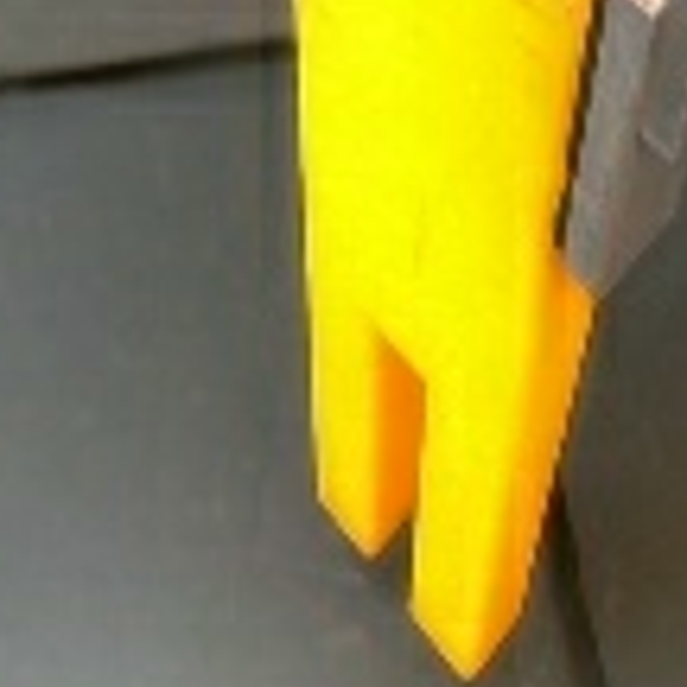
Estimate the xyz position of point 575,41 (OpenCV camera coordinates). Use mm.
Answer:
(26, -26, 111)

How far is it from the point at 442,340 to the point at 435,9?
5.1 centimetres

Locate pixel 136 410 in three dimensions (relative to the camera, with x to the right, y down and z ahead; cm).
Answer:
(-6.0, 1.4, 29.6)

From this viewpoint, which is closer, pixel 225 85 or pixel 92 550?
pixel 92 550

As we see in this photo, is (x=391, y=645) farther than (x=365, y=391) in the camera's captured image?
Yes

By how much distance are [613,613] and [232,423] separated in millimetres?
115

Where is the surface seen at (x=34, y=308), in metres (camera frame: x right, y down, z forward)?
(-0.095, -0.008, 0.312)

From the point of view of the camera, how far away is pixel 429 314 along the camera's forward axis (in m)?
0.17

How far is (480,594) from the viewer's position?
0.676 ft

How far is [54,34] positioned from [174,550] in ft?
0.48

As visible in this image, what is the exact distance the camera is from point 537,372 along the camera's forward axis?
155 millimetres

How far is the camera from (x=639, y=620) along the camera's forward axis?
245 millimetres

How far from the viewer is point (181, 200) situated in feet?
1.08

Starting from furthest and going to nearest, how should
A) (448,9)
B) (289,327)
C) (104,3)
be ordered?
1. (104,3)
2. (289,327)
3. (448,9)

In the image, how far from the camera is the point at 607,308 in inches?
10.69

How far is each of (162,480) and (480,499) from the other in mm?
129

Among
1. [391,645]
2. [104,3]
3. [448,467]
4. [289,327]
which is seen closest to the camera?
[448,467]

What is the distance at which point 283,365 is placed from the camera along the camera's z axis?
30.2 cm

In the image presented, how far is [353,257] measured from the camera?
17.7cm

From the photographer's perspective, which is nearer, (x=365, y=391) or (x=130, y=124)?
(x=365, y=391)

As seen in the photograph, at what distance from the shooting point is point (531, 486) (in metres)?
0.18

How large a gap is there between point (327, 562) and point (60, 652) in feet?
0.23

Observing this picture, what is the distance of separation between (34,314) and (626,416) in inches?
7.00
